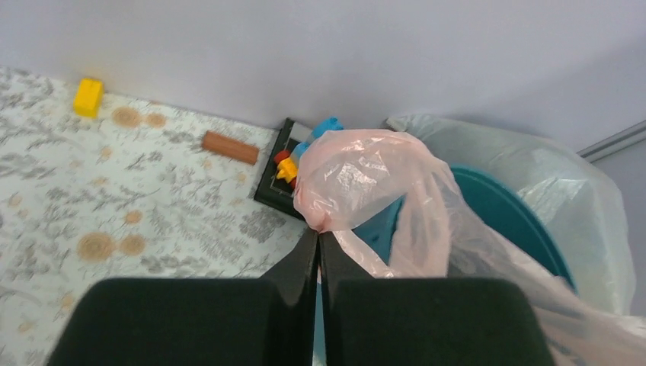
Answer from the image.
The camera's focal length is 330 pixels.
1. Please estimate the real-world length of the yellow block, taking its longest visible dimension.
5.7 cm
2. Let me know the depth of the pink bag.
15.0 cm
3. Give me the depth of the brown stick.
53.7 cm
